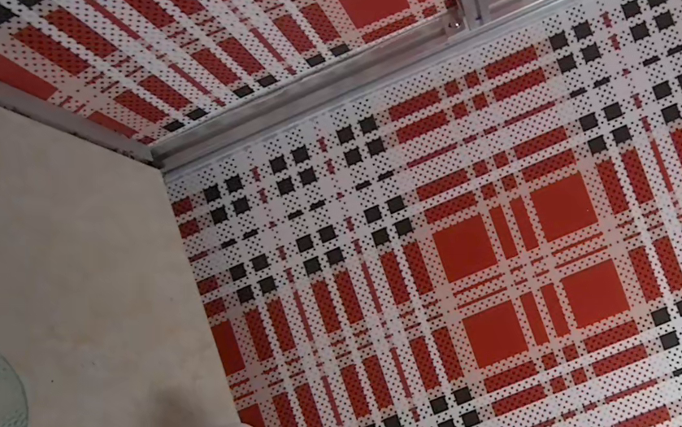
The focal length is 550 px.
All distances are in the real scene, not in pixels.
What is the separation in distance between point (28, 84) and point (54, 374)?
30.3 centimetres

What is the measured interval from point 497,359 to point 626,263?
8.07 inches

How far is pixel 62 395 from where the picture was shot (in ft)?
1.75

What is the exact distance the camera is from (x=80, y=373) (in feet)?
1.84

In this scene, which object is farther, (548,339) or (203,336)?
(203,336)

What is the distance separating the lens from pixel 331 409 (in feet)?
2.46

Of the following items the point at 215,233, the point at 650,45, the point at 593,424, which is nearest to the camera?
the point at 593,424

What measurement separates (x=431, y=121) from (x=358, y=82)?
0.349 ft

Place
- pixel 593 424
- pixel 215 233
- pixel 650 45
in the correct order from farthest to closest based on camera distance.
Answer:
pixel 215 233, pixel 650 45, pixel 593 424

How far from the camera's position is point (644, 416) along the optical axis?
1.955 feet

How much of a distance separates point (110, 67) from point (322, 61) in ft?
0.76

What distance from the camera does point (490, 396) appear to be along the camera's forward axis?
67.4 cm

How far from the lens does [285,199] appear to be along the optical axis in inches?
32.40

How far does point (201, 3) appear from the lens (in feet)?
2.17

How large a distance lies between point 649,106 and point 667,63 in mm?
58

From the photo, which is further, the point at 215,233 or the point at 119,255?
the point at 215,233

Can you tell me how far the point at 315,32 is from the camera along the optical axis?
732 mm

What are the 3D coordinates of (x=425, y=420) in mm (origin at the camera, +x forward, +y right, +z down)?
(700, 109, 256)

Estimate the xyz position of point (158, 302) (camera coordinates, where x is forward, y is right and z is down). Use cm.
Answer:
(69.4, -19.4, 10.0)

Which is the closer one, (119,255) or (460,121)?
(119,255)

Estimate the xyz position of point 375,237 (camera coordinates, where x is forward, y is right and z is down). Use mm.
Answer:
(767, 52, 32)

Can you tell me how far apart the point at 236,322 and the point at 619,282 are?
52.5 cm

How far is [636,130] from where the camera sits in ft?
2.18
